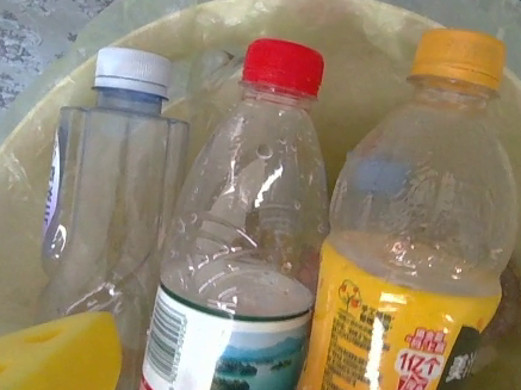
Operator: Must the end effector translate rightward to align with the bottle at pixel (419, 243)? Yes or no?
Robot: yes
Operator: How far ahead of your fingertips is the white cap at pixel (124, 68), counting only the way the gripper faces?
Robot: 13.5 centimeters
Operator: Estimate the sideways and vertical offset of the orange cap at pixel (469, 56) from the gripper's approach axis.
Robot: right: 4.9 centimeters / up: 3.6 centimeters
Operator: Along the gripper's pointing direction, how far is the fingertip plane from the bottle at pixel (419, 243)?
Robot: 4.7 centimeters
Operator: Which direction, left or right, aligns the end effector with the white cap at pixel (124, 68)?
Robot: left
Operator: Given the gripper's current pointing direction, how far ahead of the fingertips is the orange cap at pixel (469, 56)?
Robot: 8.3 centimeters
